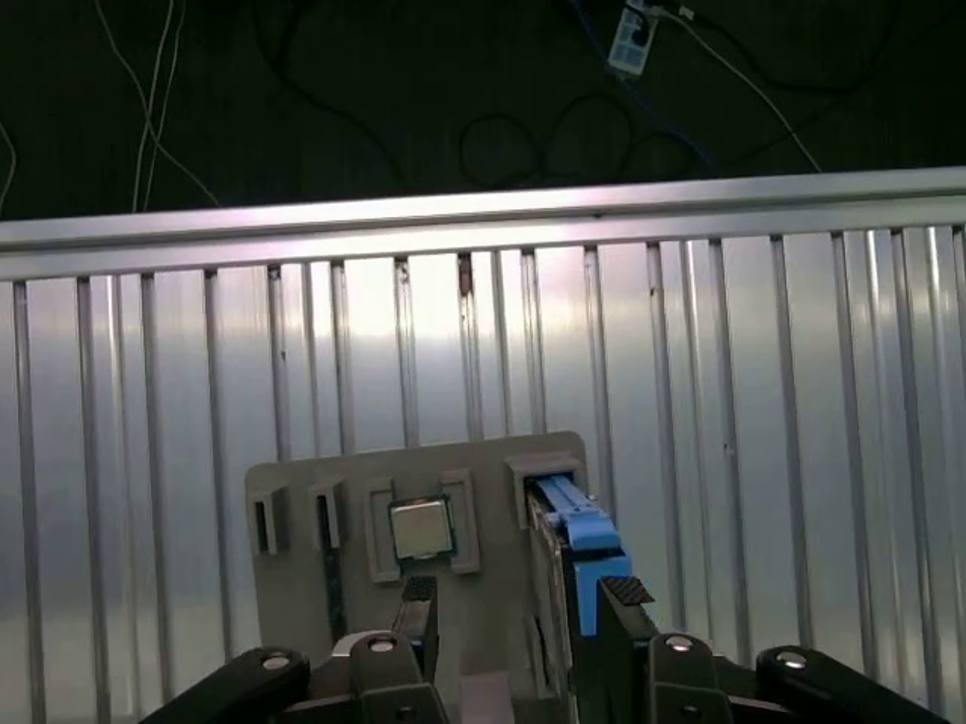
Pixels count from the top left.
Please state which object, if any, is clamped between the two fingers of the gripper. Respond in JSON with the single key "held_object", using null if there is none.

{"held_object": null}

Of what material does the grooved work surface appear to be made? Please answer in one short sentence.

The grooved work surface appears to be made of metal, probably aluminium.

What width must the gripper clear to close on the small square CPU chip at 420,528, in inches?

1.3 inches.

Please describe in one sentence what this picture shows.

The picture shows a black two-fingered gripper above a grey fixture holding computer components, including a square processor chip and a part with a blue latch, on a shiny grooved table with cables on the dark floor beyond.

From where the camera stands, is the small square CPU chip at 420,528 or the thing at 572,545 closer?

The thing at 572,545.

